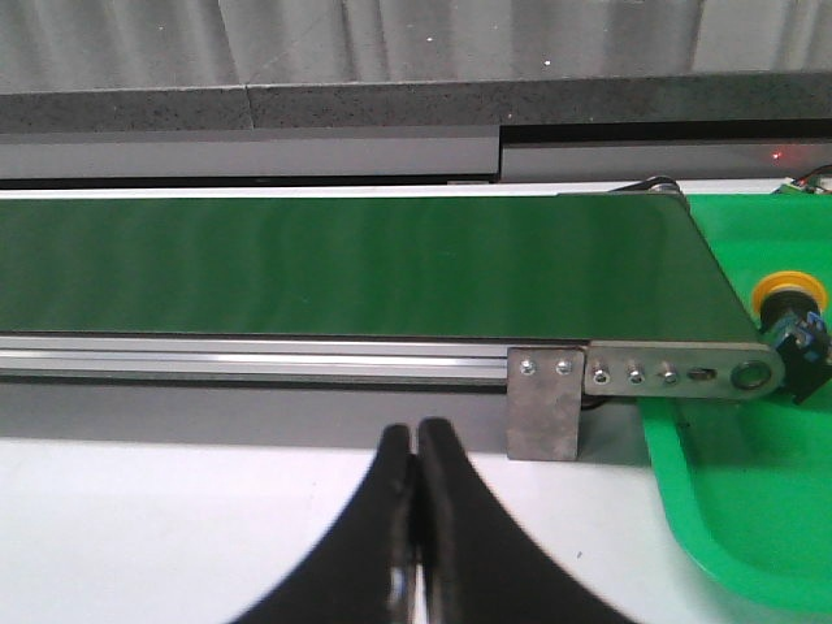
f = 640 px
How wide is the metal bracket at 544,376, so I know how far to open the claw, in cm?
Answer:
roughly 3 centimeters
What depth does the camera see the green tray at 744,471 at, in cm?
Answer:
roughly 30 centimeters
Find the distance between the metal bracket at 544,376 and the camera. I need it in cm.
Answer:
roughly 29 centimeters
